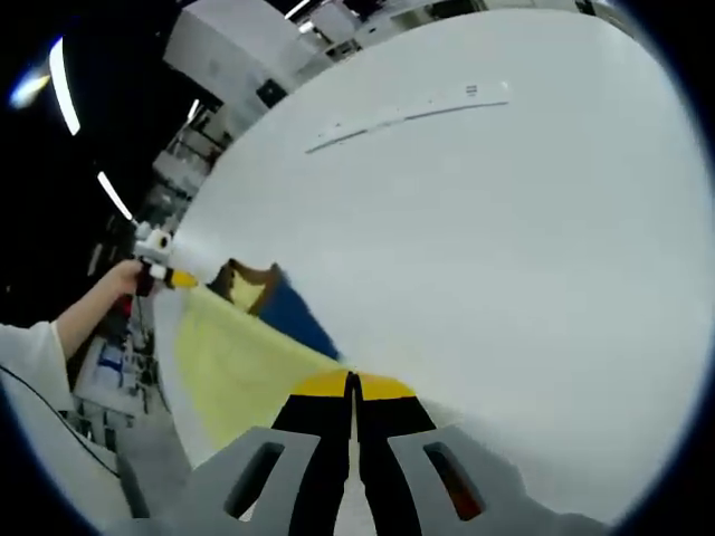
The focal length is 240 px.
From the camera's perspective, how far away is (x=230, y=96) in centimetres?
217.1

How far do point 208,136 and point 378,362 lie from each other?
6826 mm

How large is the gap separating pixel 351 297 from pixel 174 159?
271.16 inches

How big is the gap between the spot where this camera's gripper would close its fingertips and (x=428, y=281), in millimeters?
59

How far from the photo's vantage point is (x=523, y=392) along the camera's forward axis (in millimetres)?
80

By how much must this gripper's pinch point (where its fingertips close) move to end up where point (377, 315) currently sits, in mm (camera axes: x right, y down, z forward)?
(4, -25, 22)

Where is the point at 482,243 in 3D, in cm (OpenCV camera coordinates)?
(7.5, -1.5, 12.4)

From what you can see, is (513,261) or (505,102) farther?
(505,102)

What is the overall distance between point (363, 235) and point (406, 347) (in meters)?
0.095

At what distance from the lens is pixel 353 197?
0.706ft

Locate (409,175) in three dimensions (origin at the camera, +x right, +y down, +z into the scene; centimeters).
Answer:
(4.6, -7.7, 18.3)

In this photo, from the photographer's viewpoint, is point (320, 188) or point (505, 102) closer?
point (505, 102)

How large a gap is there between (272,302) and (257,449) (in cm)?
16.7

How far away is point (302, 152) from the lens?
0.354 metres

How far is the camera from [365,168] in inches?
8.79

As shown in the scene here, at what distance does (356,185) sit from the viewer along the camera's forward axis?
0.721 feet

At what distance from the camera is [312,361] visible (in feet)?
0.509

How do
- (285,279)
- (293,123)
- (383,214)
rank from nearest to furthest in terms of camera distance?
(383,214), (285,279), (293,123)

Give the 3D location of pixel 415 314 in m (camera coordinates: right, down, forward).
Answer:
(0.036, 0.027, 0.134)

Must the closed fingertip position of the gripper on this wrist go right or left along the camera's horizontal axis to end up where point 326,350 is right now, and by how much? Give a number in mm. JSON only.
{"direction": "left", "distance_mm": 30}

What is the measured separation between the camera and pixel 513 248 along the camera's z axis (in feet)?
0.364

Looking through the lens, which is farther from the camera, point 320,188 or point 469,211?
point 320,188

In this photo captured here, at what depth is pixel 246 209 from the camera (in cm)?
40.4

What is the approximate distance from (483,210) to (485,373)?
9.7 centimetres

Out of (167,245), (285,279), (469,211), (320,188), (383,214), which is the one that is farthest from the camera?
(167,245)

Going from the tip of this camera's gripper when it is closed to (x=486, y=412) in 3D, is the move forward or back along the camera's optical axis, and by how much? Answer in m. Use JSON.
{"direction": "back", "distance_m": 0.041}

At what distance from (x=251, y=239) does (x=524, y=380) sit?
1.145 ft
